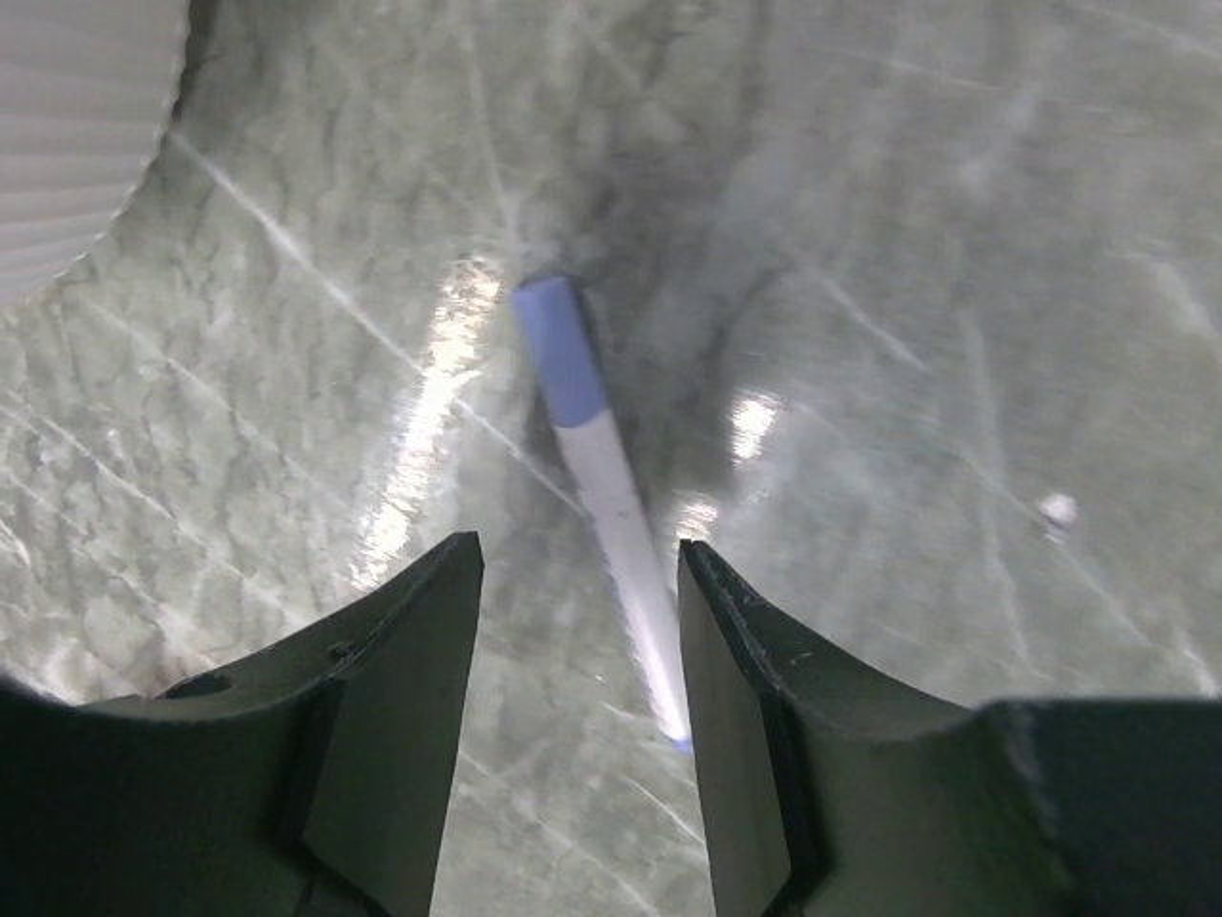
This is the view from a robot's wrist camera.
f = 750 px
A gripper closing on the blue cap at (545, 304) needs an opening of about 0.5in.
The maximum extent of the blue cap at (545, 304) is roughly 1.2in.
